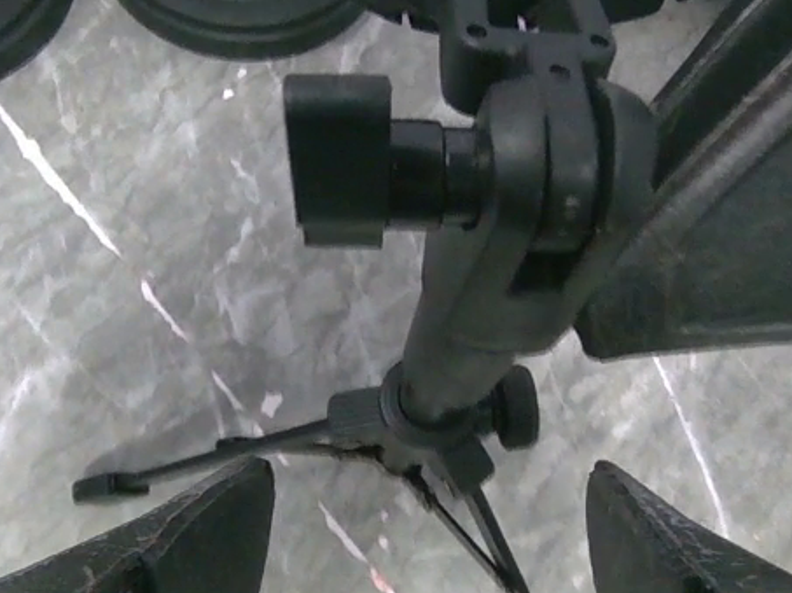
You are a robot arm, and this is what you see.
Query: Compared with the jaws, is the tripod stand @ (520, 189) on the left or the right?
Result: right
